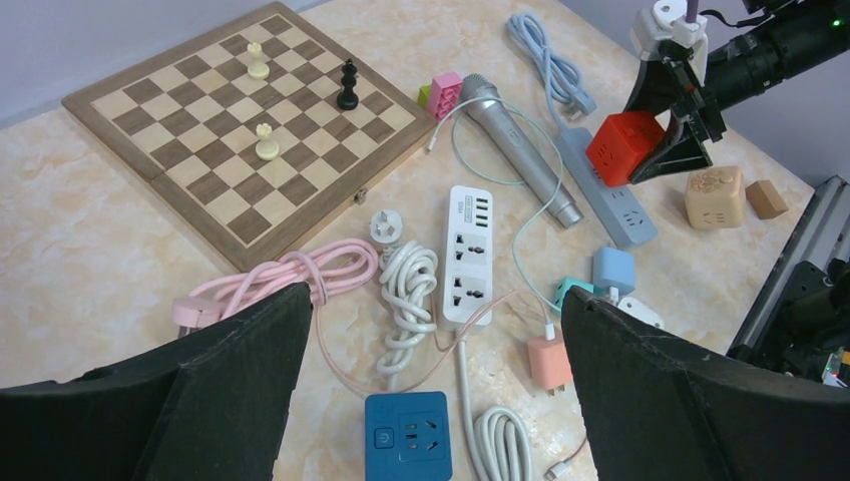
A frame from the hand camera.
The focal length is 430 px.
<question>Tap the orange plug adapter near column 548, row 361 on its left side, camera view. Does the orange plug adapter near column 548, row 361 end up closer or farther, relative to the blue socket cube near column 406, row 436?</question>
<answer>farther</answer>
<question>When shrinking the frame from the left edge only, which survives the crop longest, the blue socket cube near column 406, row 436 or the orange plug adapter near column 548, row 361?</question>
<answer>the orange plug adapter</answer>
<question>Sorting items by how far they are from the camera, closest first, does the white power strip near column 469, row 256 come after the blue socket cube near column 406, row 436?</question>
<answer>yes</answer>
